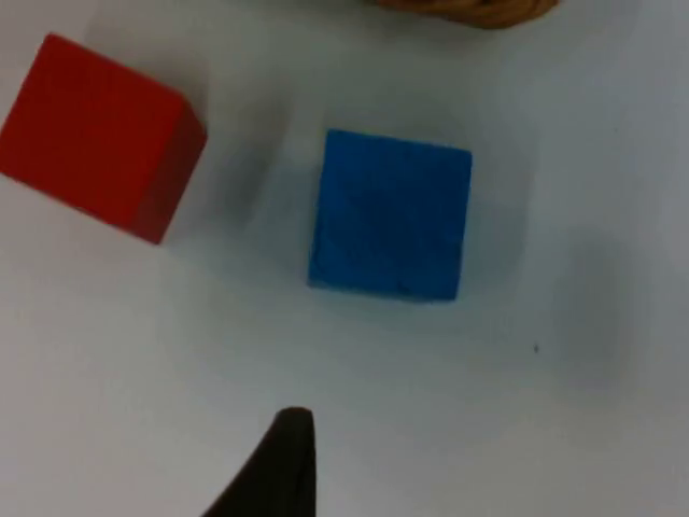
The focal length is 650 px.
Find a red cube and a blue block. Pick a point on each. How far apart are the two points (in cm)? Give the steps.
Red cube: pixel (97, 135), depth ≈ 21.3 cm
Blue block: pixel (393, 198), depth ≈ 21.5 cm
Offset in the image plane ≈ 9.8 cm
Depth offset = 21.5 - 21.3 = 0.2 cm
Straight-line distance = √(offset in the image plane² + depth offset²) = √(9.8² + 0.2²) = 9.8 cm
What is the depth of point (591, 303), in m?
0.27
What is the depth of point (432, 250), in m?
0.21
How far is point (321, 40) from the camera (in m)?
0.27
